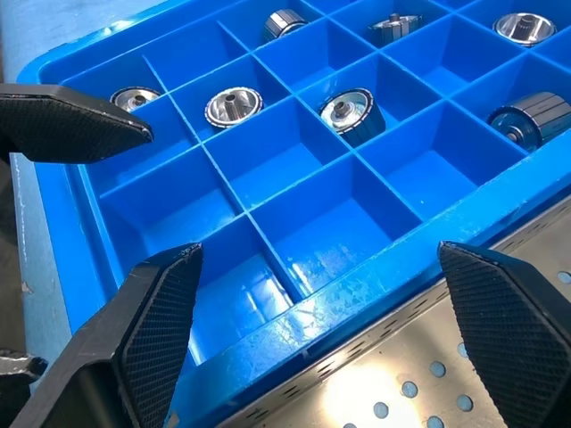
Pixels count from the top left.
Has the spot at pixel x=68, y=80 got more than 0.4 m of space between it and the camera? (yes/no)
No.
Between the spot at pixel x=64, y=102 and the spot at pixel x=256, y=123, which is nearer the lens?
The spot at pixel x=64, y=102.
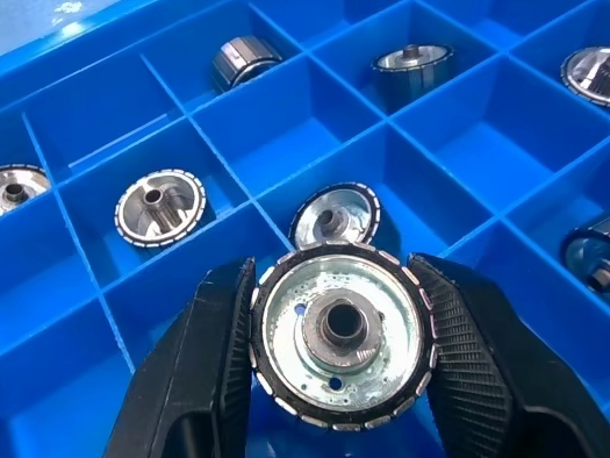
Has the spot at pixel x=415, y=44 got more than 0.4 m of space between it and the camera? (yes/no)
No.
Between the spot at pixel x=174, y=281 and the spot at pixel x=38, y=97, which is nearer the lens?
The spot at pixel x=174, y=281.
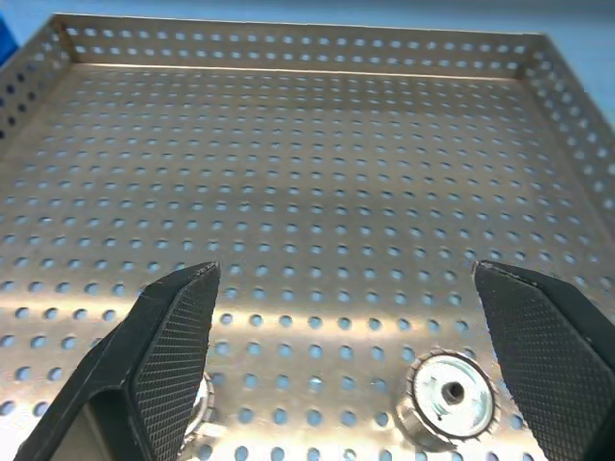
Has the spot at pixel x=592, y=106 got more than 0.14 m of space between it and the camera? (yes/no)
Yes.
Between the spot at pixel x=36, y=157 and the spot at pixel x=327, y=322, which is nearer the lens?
The spot at pixel x=327, y=322.
